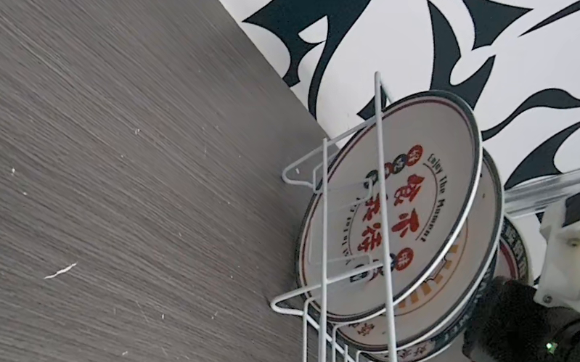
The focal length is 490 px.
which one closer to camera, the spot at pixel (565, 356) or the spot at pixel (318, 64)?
Of the two, the spot at pixel (565, 356) and the spot at pixel (318, 64), the one nearest the camera is the spot at pixel (565, 356).
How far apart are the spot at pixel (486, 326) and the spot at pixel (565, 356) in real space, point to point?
The direct distance between the spot at pixel (486, 326) and the spot at pixel (565, 356) works out to 6.9 centimeters.
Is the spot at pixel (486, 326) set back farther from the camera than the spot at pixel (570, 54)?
no
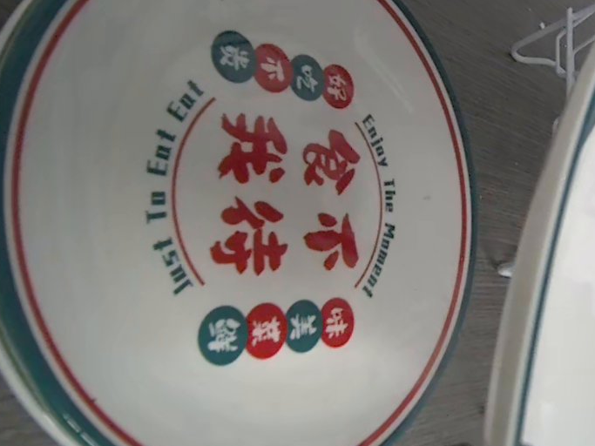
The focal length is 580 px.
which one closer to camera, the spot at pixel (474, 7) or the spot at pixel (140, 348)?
Of the two, the spot at pixel (474, 7) and the spot at pixel (140, 348), the one nearest the camera is the spot at pixel (140, 348).
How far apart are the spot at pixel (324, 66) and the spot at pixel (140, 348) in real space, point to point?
The direct distance between the spot at pixel (324, 66) and the spot at pixel (140, 348) works out to 13.0 centimeters.
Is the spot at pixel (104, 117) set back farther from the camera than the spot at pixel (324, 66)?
no
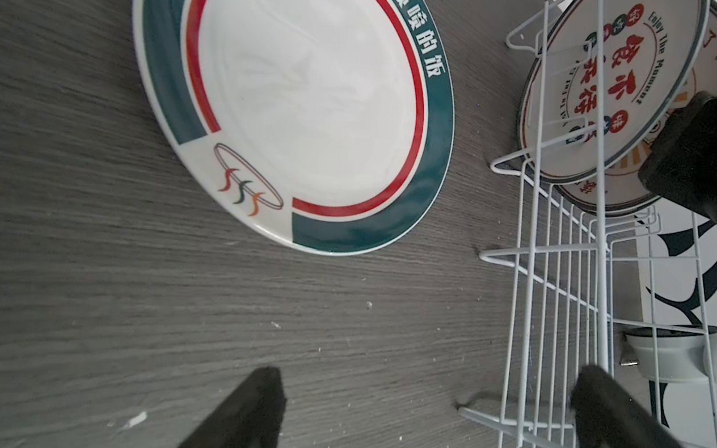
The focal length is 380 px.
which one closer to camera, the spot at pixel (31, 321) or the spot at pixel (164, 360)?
Of the two, the spot at pixel (31, 321) and the spot at pixel (164, 360), the one nearest the camera is the spot at pixel (31, 321).
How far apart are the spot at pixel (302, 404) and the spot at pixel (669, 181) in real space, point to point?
The direct distance between the spot at pixel (302, 404) and the spot at pixel (669, 181) works out to 25.6 centimeters.
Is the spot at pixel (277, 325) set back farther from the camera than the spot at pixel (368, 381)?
no
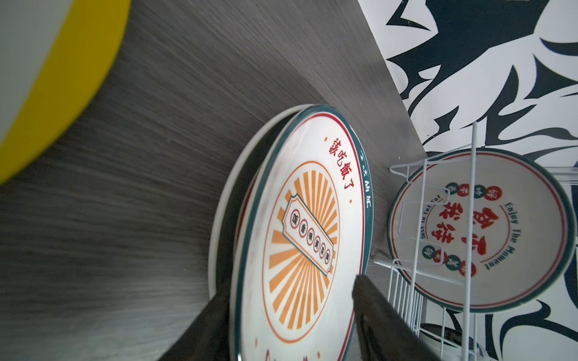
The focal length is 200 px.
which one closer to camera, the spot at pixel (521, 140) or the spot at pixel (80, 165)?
Of the two, the spot at pixel (521, 140) and the spot at pixel (80, 165), the one nearest the camera is the spot at pixel (80, 165).
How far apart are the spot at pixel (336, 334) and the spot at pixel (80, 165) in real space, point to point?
The direct distance between the spot at pixel (336, 334) and the spot at pixel (80, 165) works out to 21.3 centimeters.
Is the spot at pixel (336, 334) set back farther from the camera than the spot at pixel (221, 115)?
yes
